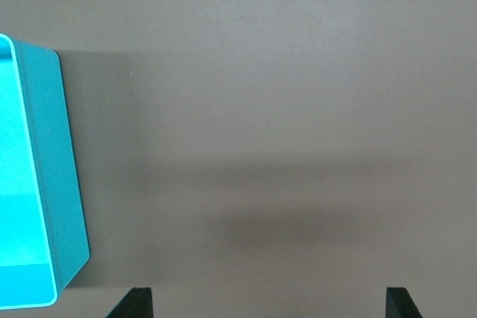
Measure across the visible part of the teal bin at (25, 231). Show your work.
True size ≈ 32.3 cm
Edge pixels: (28, 44), (28, 307)
Size in the image = 307 − 44 = 263 px
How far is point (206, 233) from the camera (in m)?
0.577
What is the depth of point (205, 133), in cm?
55.1
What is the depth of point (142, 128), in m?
0.548
